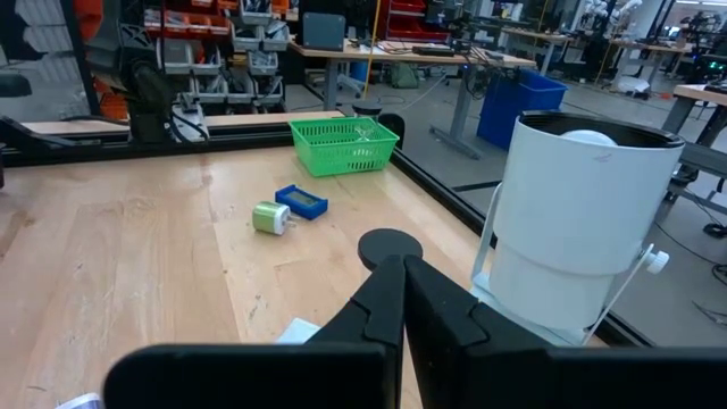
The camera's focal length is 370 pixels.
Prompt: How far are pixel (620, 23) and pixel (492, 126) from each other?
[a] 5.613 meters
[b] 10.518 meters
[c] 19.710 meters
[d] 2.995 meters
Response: [d] 2.995 meters

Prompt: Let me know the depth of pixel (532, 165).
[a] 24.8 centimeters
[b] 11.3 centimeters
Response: [a] 24.8 centimeters

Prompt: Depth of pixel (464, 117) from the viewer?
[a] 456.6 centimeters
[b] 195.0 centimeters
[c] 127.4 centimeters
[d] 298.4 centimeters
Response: [d] 298.4 centimeters

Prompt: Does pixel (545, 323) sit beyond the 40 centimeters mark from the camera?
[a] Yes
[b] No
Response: [b] No

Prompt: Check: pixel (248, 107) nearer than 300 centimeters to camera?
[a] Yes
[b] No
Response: [a] Yes

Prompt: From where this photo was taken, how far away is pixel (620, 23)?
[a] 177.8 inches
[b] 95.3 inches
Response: [a] 177.8 inches

